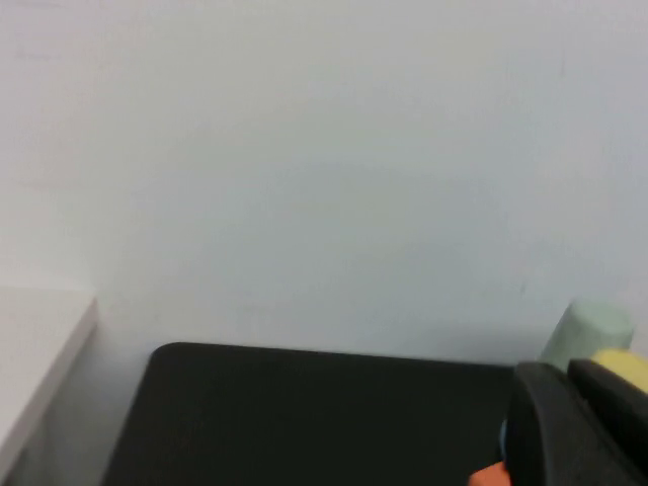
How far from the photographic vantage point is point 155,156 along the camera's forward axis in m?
0.61

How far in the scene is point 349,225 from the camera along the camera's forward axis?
2.151ft

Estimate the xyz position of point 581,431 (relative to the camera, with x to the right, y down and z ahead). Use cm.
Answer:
(3.6, 2.6, 8.7)

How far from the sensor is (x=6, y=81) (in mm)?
578

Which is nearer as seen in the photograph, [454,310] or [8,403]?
[8,403]

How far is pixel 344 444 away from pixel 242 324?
0.625ft

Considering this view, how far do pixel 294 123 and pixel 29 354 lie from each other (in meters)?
0.33

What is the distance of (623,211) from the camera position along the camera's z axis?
66.3 centimetres

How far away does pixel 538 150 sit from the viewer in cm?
62.8

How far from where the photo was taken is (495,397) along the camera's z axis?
690 mm

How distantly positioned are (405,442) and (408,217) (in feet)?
0.75

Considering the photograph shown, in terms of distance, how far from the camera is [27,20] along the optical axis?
55.5 centimetres

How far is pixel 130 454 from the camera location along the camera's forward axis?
549 millimetres

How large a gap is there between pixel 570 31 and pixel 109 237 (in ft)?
1.64

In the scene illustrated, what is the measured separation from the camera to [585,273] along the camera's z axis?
2.280ft

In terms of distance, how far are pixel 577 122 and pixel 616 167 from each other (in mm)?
69

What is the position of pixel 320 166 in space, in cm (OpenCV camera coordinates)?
(-0.6, -8.4, 62.5)

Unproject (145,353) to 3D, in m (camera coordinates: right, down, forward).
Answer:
(-0.210, 0.122, 0.718)

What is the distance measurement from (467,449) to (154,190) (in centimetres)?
40.5
